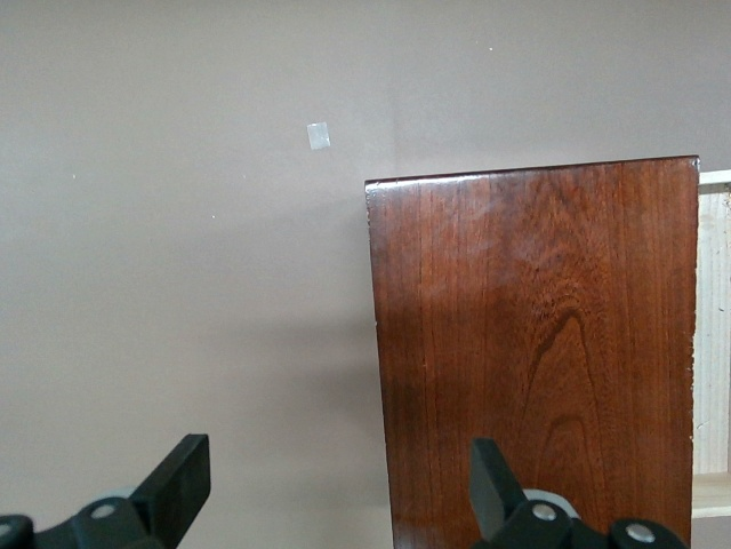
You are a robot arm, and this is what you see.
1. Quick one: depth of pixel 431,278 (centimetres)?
35.0
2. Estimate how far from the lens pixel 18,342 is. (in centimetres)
58.4
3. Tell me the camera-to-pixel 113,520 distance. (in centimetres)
10.1
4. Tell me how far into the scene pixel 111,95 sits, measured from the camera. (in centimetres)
53.8
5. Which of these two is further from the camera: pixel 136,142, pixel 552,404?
pixel 136,142
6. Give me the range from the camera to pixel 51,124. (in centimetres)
54.4
